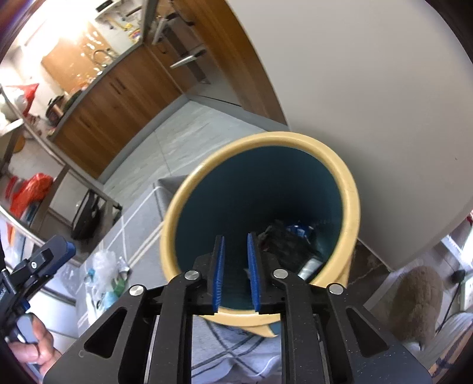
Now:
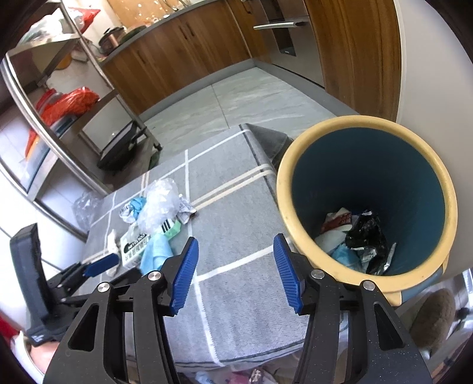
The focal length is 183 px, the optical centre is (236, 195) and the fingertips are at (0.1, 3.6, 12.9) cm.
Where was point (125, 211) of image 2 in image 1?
[87, 278]
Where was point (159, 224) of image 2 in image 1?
[109, 284]
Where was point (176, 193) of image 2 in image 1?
[113, 259]
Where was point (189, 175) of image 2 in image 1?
[125, 238]
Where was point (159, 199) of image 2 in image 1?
[101, 267]
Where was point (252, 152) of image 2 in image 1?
[159, 210]
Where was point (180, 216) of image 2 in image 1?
[122, 274]
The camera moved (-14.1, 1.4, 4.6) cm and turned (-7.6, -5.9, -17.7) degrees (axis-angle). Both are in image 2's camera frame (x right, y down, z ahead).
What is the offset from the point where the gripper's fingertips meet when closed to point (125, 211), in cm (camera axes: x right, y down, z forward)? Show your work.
Match in image 1: (87, 278)
Lens distortion: too large to triangulate
Estimated depth: about 26.8 cm
Right of the camera: about -18.9 cm
Down from the camera: about 2.7 cm
Offset = (right, down, depth) - fingertips = (-18.9, 2.7, 26.8) - (0.1, 3.6, 12.9) = (-19.0, -0.9, 13.9) cm
Would the fingertips close on that exact spot? no
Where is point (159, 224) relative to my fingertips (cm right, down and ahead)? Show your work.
Match in image 1: (109, 284)
Lens distortion: too large to triangulate
Estimated depth: about 25.2 cm
Right of the camera: about -11.5 cm
Down from the camera: about 4.4 cm
Offset = (right, down, depth) - fingertips = (-11.5, 4.4, 25.2) - (0.1, 3.6, 12.9) = (-11.6, 0.8, 12.3) cm
Would the fingertips close on that exact spot? no
